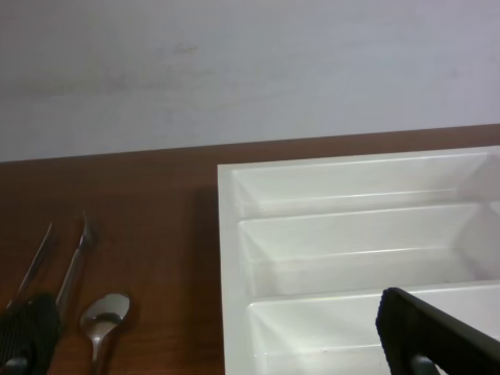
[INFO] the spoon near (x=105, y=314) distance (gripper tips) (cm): 24.7
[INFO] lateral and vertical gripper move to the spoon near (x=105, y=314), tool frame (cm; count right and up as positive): -10.4, -16.4
